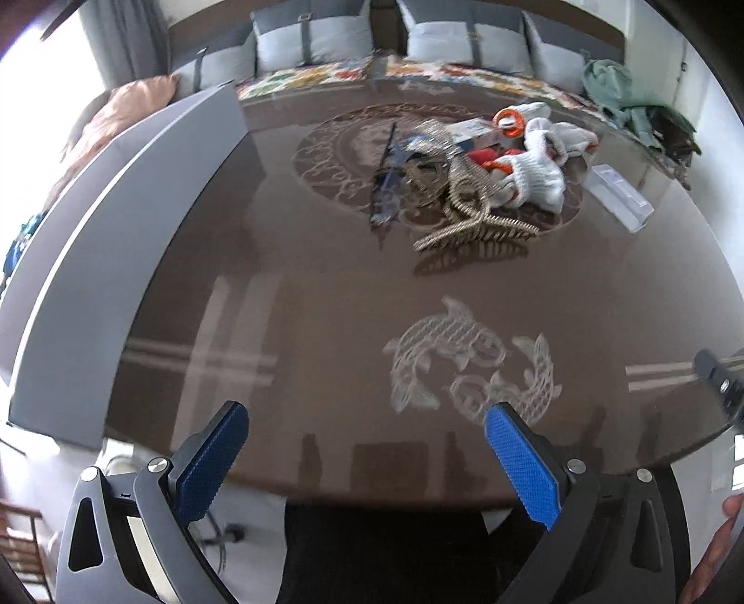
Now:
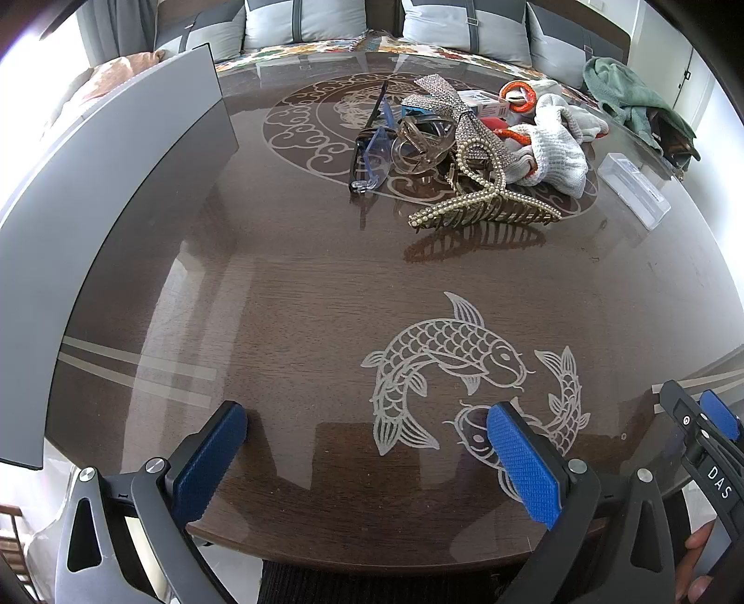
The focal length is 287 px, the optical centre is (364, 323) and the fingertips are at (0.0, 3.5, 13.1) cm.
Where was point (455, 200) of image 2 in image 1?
[449, 228]
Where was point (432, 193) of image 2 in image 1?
[435, 218]
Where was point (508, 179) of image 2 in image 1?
[496, 204]
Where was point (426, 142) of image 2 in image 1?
[427, 180]
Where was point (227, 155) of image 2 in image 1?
[257, 182]
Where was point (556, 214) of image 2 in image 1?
[534, 230]
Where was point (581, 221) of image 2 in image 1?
[562, 233]
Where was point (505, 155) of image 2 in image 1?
[491, 186]
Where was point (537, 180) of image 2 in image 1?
[519, 203]
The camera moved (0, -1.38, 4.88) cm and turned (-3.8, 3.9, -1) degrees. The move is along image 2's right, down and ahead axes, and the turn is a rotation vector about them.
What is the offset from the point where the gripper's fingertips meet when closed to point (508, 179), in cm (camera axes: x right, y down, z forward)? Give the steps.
In image 1: (496, 204)
Lens distortion: too large to triangulate
Depth ~ 16.2 cm
Right of the camera ~ 10.0 cm
Down from the camera ~ -10.0 cm
From the fingertips = (right, down, depth) - fingertips = (10.0, -10.0, 16.2) - (0.0, 3.5, 13.1) = (10.0, -13.5, 3.1) cm
Between the fingers? no
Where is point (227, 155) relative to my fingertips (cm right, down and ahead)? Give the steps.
In image 1: (257, 182)
Lens distortion: too large to triangulate
Depth ~ 19.9 cm
Right of the camera ~ -12.0 cm
Down from the camera ~ -14.7 cm
From the fingertips = (right, down, depth) - fingertips = (-12.0, -14.7, 19.9) - (0.0, 3.5, 13.1) = (-12.0, -18.2, 6.8) cm
Between the fingers? no
